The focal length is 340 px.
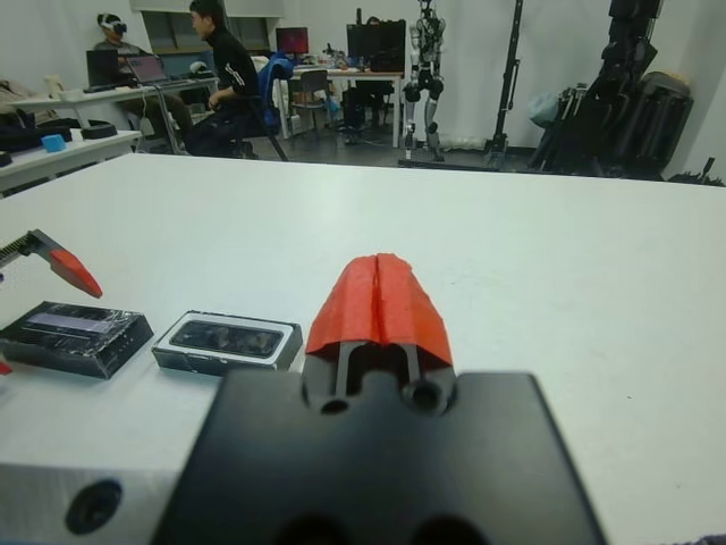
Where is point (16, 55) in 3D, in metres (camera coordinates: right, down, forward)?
(-2.606, -1.742, 2.296)

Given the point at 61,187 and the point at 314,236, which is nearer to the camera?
the point at 314,236

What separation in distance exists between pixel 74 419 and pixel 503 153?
3.235 m

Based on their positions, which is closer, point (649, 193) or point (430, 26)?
point (649, 193)

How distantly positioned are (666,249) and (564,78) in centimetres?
310.1

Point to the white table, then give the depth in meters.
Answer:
[590,273], 0.380 meters

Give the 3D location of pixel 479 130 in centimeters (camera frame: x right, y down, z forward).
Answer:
(99.7, -155.4, 320.1)

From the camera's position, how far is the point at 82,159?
3.415 feet

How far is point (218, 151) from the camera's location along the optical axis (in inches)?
98.33

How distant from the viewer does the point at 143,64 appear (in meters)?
2.611

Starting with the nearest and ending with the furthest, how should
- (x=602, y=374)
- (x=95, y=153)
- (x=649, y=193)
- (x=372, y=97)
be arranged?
(x=602, y=374), (x=649, y=193), (x=95, y=153), (x=372, y=97)

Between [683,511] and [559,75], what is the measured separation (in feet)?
11.317

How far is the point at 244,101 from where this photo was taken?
2404 mm

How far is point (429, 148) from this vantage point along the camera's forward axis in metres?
3.189

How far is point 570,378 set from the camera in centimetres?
26.4

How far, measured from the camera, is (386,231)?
0.471 metres

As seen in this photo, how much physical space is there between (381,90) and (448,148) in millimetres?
1010

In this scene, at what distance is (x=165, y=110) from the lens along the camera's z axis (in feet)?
8.535
